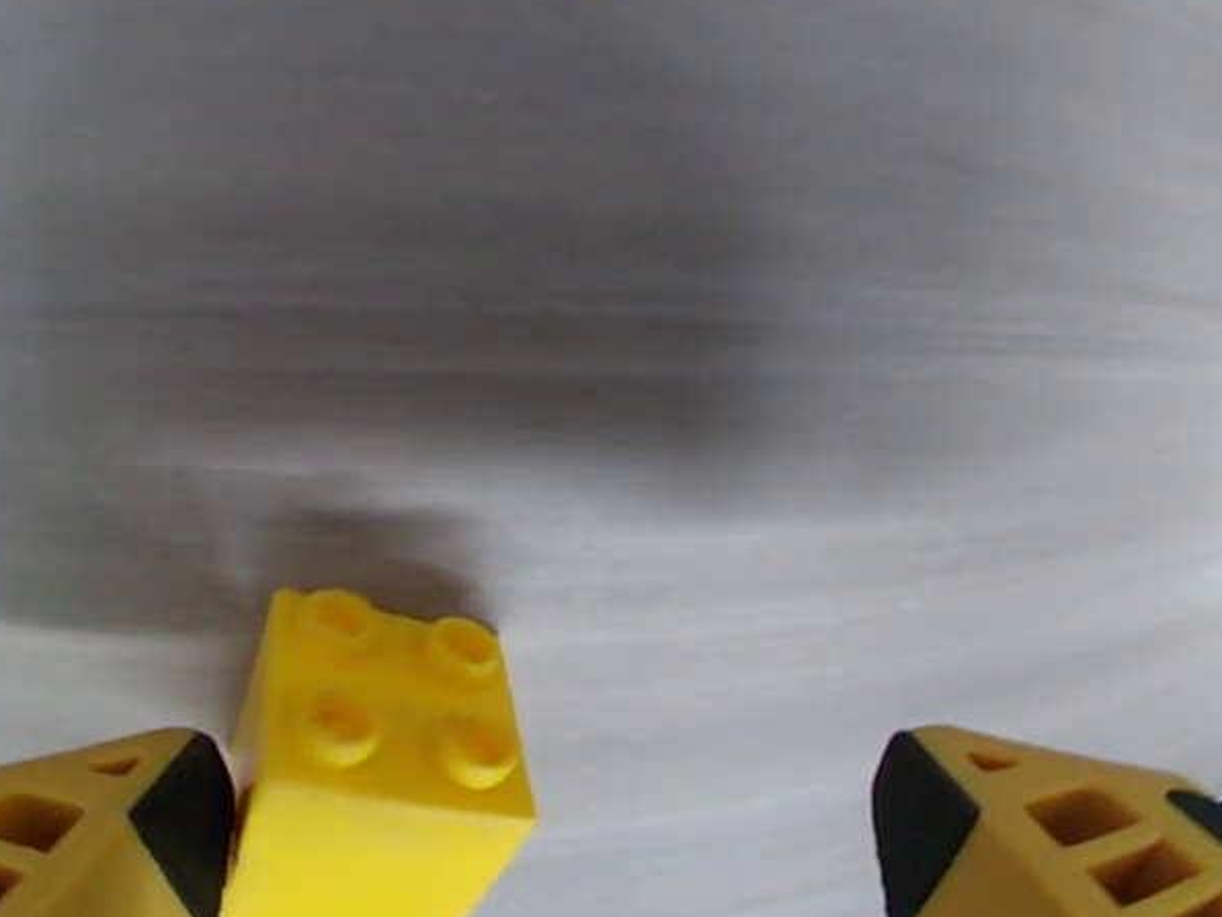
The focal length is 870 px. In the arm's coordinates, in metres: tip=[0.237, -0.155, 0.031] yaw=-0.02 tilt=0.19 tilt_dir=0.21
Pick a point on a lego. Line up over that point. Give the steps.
Lego: at (386, 817)
Going straight down, the gripper lands at: (546, 806)
Error right in the picture ~ -0.018 m
Error up in the picture ~ 0.006 m
Picture right, in the arm's axes = (cos(yaw), sin(yaw)) = (cos(-0.02), sin(-0.02)) = (1.000, -0.020)
Picture up, in the arm's axes = (-sin(yaw), cos(yaw)) = (0.020, 1.000)
Move = error right * picture right + error up * picture up = -0.018 * (1.000, -0.020) + 0.006 * (0.020, 1.000) = (-0.018, 0.006) m
Target = tip + move = (0.237, -0.155) + (-0.018, 0.006) = (0.219, -0.149) m
Distance to move = sqrt((-0.018)**2 + 0.006**2) = 0.019 m
Lined up before the move (within 0.02 m)? 0.019 < 0.02, so yes
